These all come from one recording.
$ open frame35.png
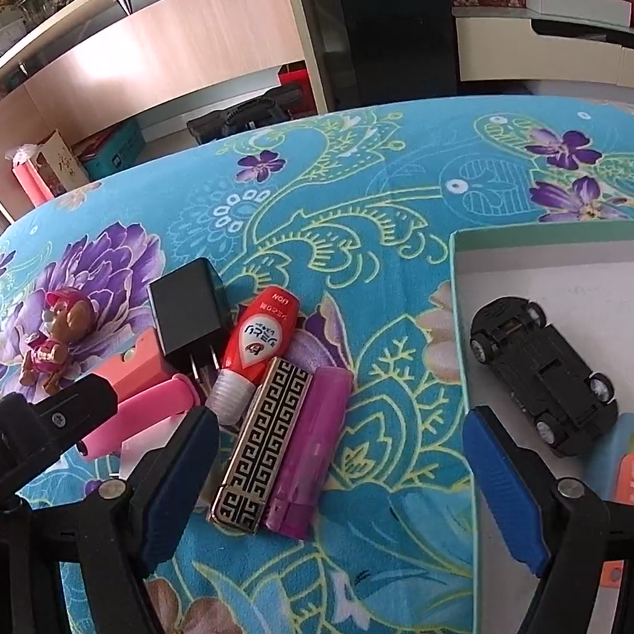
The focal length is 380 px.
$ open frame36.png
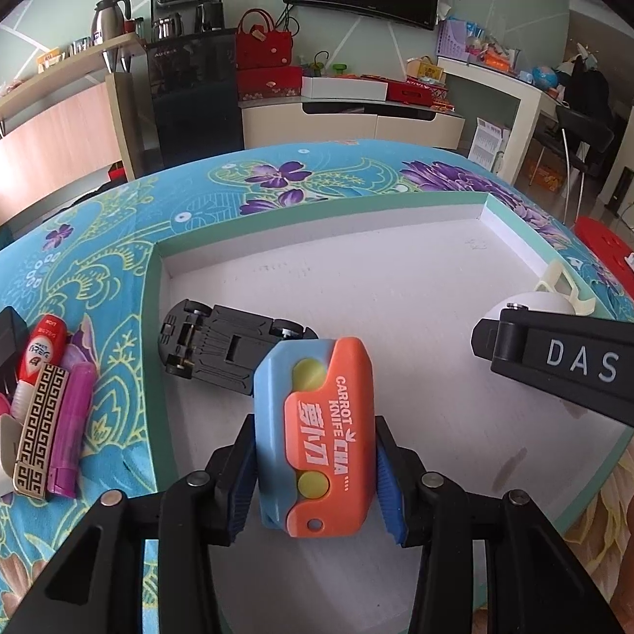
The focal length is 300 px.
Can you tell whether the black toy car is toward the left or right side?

left

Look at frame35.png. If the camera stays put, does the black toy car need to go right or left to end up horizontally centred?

left

